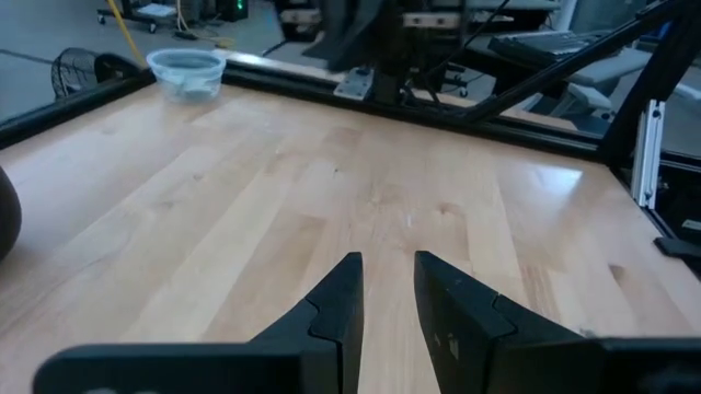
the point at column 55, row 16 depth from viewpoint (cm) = 365.6
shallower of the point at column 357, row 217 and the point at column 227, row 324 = point at column 227, row 324
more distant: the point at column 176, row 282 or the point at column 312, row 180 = point at column 312, row 180
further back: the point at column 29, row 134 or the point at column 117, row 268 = point at column 29, row 134
